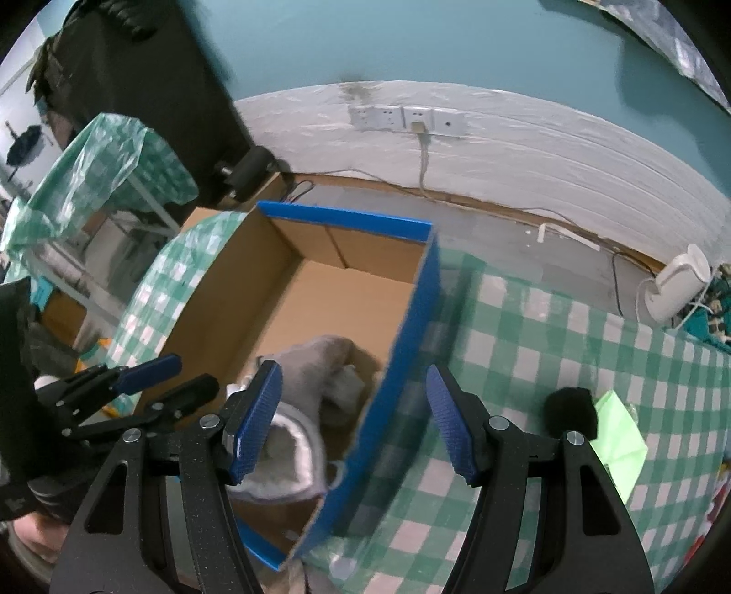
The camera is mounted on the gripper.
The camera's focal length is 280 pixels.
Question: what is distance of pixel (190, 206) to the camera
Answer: 90.3 cm

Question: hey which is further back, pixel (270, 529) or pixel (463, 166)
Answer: pixel (463, 166)

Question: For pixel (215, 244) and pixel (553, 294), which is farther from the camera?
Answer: pixel (215, 244)

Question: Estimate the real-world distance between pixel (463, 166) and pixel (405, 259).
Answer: 61.9 cm

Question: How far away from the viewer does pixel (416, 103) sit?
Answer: 61.6 cm

